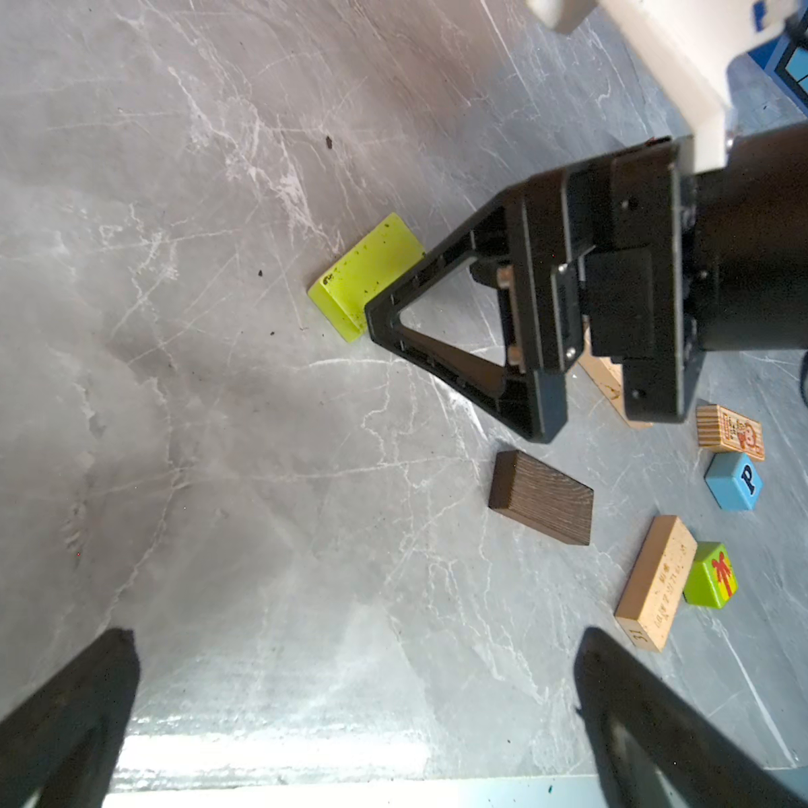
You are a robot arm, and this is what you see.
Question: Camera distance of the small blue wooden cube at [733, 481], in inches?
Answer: 12.4 inches.

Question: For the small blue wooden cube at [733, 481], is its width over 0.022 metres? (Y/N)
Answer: Y

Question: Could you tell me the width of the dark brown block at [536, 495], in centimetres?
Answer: 3.2 centimetres or so.

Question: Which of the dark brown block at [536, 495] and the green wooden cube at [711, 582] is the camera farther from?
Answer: The green wooden cube, by depth.

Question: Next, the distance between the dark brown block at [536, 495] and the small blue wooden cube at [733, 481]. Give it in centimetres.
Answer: 18.9 centimetres

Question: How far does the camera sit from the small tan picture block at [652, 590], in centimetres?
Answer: That's 26.0 centimetres.

